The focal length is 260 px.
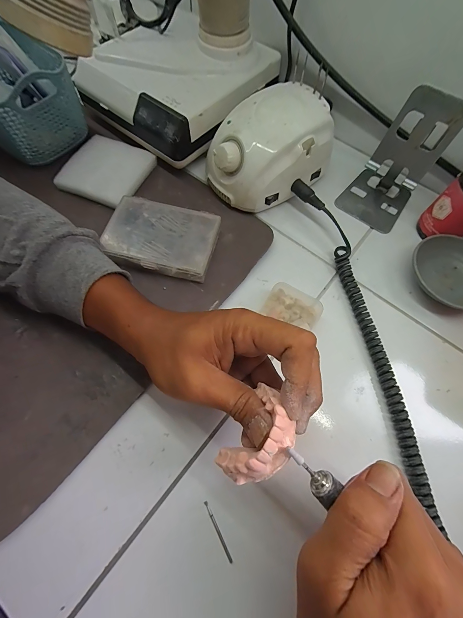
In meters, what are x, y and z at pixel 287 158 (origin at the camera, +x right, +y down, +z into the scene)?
(0.060, -0.164, 0.286)

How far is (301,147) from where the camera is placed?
28.7cm

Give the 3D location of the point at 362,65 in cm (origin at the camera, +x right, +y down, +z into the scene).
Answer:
(20.8, -38.8, 41.9)

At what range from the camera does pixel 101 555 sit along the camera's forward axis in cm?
20.3

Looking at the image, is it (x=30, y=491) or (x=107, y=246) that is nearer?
(x=30, y=491)

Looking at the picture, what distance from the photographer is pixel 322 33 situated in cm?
35.8

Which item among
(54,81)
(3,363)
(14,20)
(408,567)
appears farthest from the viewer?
(54,81)

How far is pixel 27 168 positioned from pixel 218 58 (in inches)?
11.26

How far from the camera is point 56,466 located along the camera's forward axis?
22.3 cm

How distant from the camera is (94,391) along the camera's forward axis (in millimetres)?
245

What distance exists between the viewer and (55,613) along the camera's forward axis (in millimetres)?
190

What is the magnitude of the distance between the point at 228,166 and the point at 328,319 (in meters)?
0.198

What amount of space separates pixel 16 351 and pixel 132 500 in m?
0.179

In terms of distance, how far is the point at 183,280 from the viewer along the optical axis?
29.2 centimetres

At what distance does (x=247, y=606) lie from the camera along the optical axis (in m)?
0.193

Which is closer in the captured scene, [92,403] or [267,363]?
[267,363]

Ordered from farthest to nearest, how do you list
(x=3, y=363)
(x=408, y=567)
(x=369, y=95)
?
1. (x=369, y=95)
2. (x=3, y=363)
3. (x=408, y=567)

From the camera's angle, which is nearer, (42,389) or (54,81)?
(42,389)

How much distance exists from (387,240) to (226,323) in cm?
26.1

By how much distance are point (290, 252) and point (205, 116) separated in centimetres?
19.1

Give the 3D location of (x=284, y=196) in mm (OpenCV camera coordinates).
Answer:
(65, -139, 324)

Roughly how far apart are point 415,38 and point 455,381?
1.655ft

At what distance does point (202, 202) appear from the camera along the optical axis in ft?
1.112
